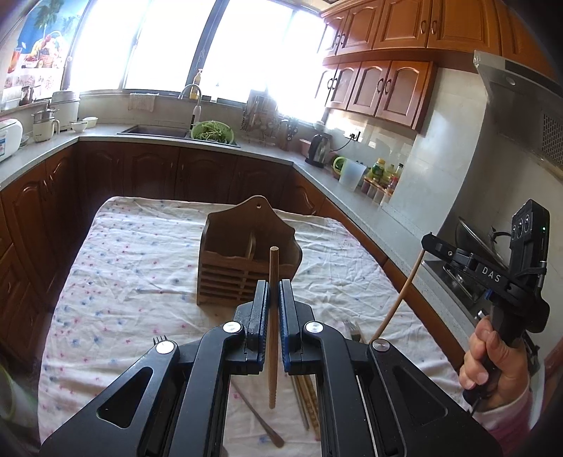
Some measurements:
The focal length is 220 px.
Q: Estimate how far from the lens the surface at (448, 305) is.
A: It's roughly 43.3 centimeters from the lens.
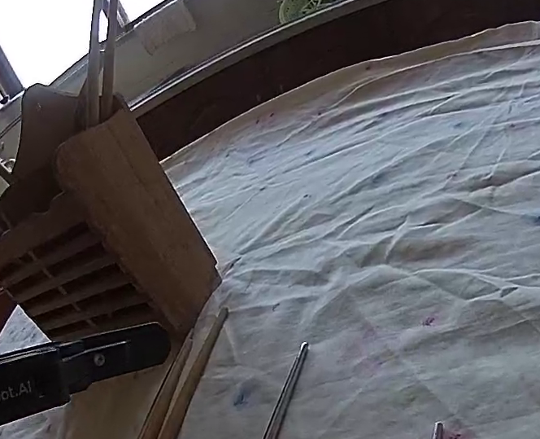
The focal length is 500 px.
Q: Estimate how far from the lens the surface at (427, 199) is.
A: It's roughly 28.9 centimeters from the lens.
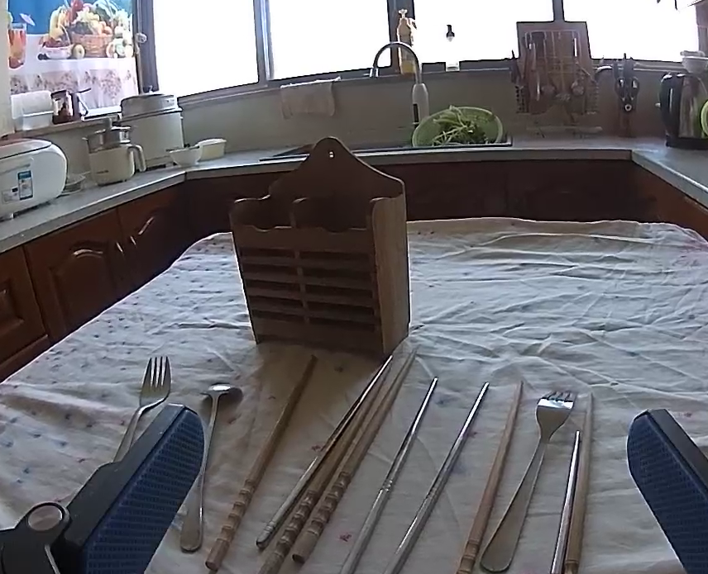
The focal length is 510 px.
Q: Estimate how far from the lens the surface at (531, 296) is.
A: It's roughly 51.9 centimeters from the lens.
